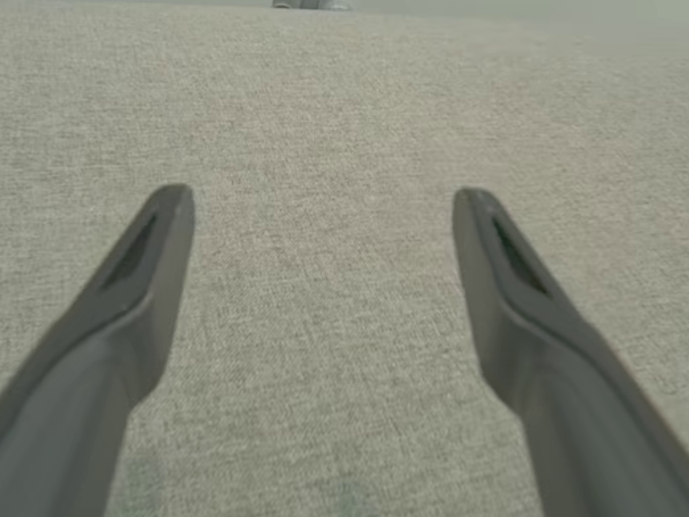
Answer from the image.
how much behind the point at (637, 448) is the point at (231, 143)
Round it.
=> 16 cm
For this image, determine the depth of the point at (139, 460). Round it.
=> 15 cm
Say the depth of the point at (245, 302). Round it.
=> 18 cm
am i right that the point at (345, 174) is further from camera than the point at (64, 378)
=> Yes
What's the z-distance of the point at (448, 112) from the camera? Round it.
=> 28 cm
